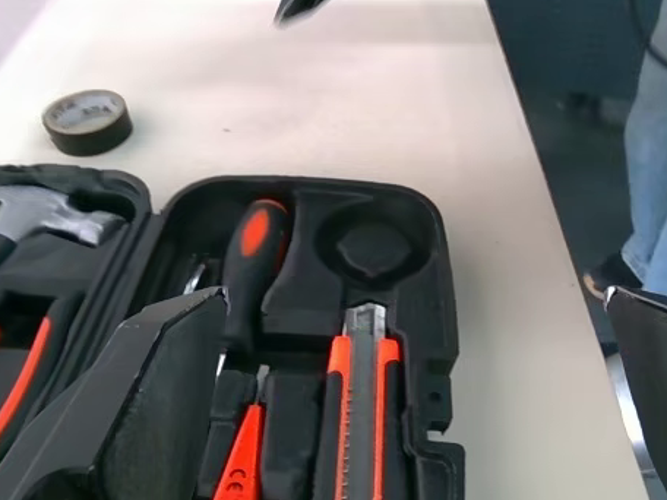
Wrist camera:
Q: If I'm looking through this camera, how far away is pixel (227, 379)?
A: 228 millimeters
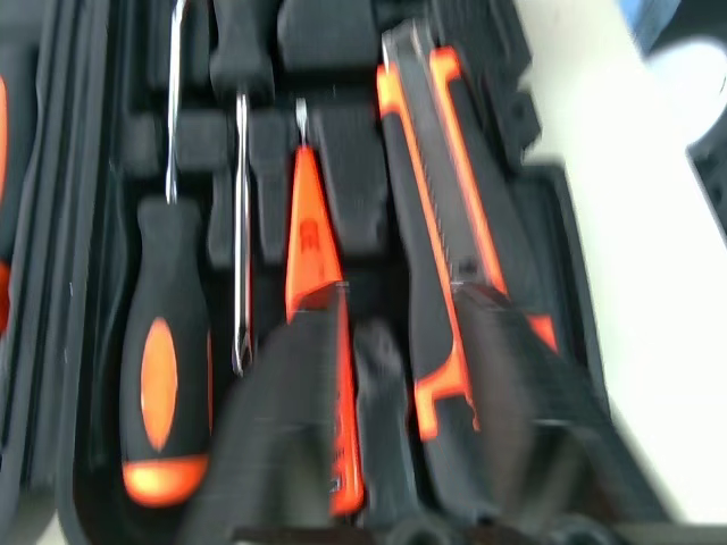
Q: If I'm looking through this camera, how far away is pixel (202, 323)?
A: 125 millimeters
